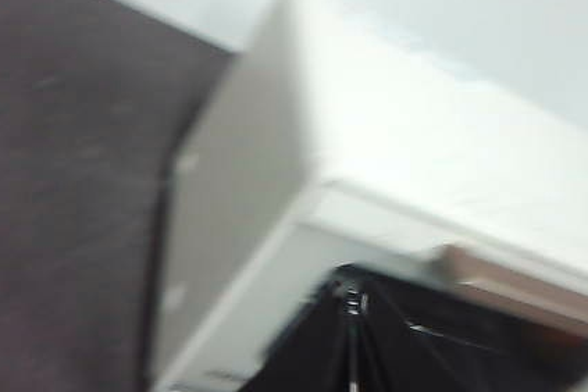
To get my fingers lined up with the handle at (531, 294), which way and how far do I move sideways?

right by 3.4 in

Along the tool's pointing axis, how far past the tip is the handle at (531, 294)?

6.2 in

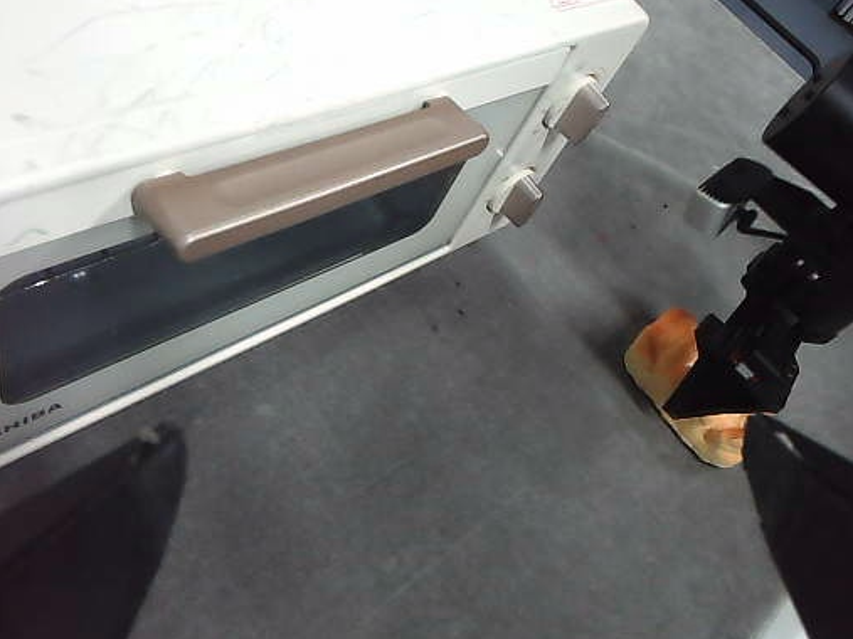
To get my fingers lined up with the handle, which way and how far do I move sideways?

left by 2.1 in

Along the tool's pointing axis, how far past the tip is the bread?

13.4 in

